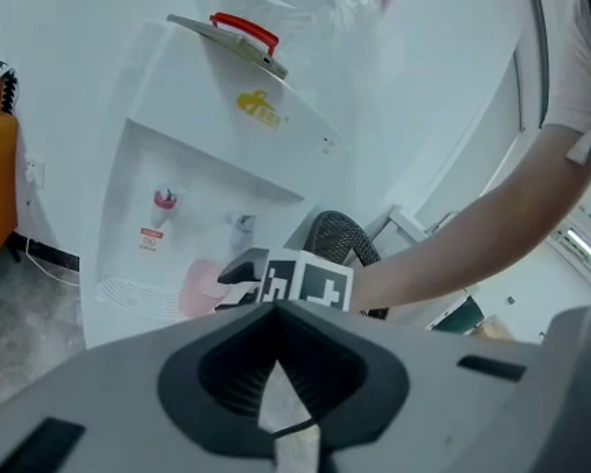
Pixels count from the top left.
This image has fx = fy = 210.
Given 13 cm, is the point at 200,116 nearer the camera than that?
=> No
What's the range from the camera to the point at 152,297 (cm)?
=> 33.4
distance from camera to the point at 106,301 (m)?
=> 0.288
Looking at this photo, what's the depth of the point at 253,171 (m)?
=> 0.235
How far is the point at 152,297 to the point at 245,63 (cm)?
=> 40.4
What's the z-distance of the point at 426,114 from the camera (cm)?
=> 67.2
